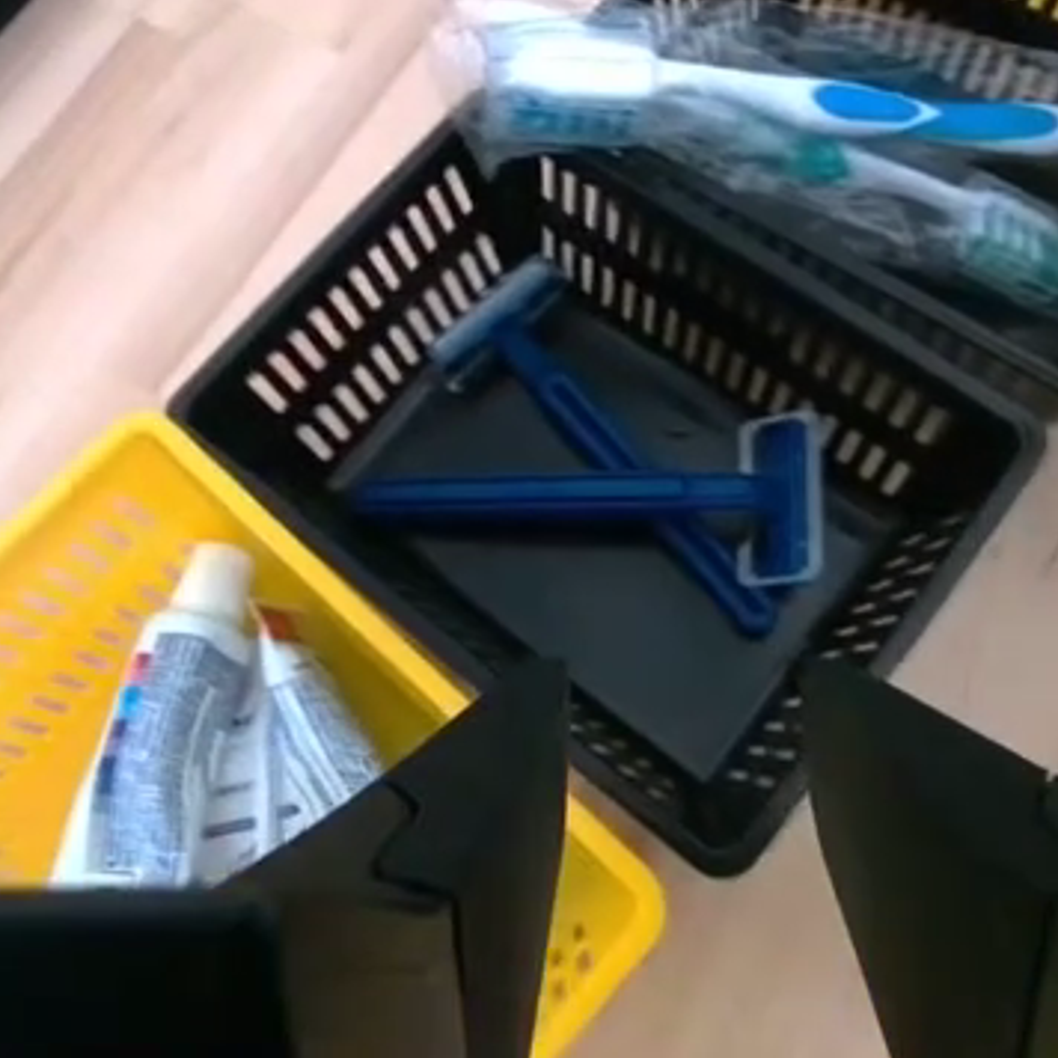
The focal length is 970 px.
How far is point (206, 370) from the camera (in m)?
0.210
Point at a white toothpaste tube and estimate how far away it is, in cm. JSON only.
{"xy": [135, 827], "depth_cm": 19.9}
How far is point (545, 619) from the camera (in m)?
0.242
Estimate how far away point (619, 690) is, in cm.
23.5
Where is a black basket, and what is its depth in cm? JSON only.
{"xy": [702, 337], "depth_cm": 24.3}
